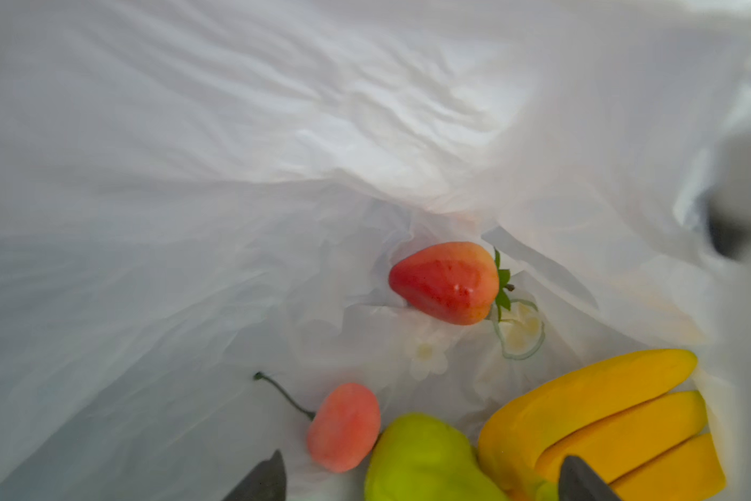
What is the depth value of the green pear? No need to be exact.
approximately 7 inches

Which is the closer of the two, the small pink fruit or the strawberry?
the small pink fruit

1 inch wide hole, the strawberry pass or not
no

